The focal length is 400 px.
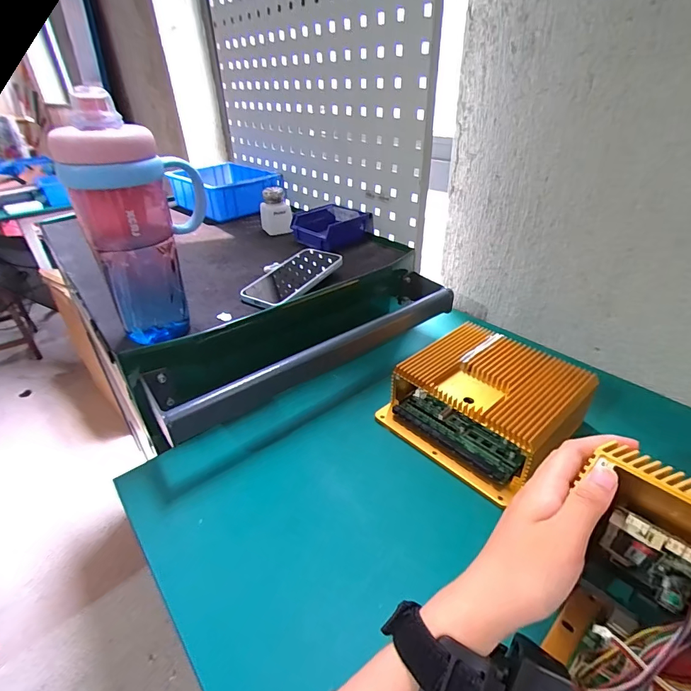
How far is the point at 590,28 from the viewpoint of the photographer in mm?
450

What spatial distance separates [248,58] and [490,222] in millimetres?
590

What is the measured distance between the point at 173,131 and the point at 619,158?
134.8 cm

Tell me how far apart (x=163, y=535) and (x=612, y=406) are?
556 mm

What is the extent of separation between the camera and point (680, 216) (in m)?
0.46

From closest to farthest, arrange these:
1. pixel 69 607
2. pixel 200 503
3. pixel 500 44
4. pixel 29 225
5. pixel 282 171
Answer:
pixel 200 503 < pixel 500 44 < pixel 282 171 < pixel 69 607 < pixel 29 225

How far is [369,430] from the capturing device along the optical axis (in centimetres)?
49.8

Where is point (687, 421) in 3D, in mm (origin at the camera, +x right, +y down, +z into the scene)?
(423, 95, 500)

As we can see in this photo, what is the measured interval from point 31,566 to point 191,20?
164.7cm

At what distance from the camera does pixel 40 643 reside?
3.137ft

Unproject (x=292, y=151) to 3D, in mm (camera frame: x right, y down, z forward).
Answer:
(-109, -392, 816)

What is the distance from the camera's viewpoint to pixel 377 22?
557 millimetres

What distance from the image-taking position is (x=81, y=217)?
0.35 metres

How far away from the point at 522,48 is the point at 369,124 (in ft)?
0.74

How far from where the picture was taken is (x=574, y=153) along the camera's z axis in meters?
0.51

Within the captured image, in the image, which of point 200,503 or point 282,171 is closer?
point 200,503

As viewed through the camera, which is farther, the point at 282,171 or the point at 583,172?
the point at 282,171

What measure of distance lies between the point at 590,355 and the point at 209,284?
0.56 meters

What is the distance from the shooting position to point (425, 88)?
54.2 cm

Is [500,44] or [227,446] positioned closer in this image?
[227,446]

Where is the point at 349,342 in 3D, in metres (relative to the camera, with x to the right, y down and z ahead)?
(0.005, -0.004, 0.540)

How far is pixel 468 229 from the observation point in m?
0.67

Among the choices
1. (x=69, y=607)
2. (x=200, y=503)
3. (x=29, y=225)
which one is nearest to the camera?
(x=200, y=503)
